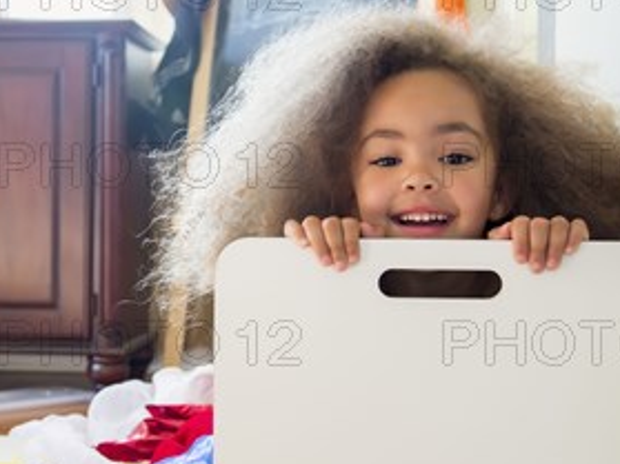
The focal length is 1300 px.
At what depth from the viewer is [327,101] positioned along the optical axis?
1.32 metres

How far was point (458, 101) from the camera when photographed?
132 cm

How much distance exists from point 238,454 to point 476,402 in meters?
0.20

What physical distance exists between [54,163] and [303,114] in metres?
1.40

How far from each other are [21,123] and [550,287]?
70.0 inches

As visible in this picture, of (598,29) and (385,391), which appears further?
(598,29)

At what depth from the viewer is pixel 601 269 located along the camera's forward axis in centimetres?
107

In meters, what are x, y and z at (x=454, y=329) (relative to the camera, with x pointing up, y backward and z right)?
(-0.08, -1.06, 0.12)

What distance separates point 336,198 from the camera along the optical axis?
1.32 m

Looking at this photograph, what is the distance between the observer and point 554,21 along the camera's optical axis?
6.33 feet

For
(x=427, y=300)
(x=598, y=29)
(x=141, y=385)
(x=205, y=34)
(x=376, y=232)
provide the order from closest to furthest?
(x=427, y=300) → (x=376, y=232) → (x=598, y=29) → (x=141, y=385) → (x=205, y=34)

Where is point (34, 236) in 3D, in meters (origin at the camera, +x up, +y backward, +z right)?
(-0.01, -2.64, -0.56)

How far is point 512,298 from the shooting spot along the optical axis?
3.50ft

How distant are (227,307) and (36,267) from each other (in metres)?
1.63

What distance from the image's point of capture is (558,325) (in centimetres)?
106

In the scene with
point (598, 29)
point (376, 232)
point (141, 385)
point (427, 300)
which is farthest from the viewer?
point (141, 385)

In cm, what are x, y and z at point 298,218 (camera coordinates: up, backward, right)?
(1, -131, -1)

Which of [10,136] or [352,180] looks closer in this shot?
[352,180]

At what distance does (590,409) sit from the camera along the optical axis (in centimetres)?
107

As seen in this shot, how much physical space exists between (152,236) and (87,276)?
1.11 ft

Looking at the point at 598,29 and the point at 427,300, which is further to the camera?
the point at 598,29

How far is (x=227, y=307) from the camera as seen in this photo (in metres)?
1.08

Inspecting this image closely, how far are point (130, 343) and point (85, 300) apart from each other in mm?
158
